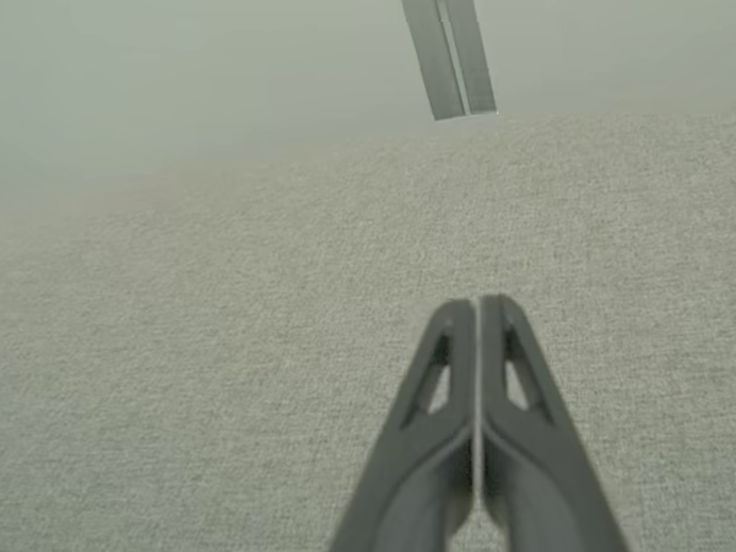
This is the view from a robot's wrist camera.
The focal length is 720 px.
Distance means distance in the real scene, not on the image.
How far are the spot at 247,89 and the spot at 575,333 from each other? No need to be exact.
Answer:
It's about 725 mm.
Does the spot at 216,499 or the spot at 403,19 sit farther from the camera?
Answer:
I think the spot at 403,19.
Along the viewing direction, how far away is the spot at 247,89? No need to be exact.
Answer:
Close to 915 mm.
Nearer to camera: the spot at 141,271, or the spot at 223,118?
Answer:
Closer: the spot at 141,271
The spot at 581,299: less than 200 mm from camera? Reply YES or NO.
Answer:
NO
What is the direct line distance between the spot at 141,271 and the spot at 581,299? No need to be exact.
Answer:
That's roughly 266 mm.
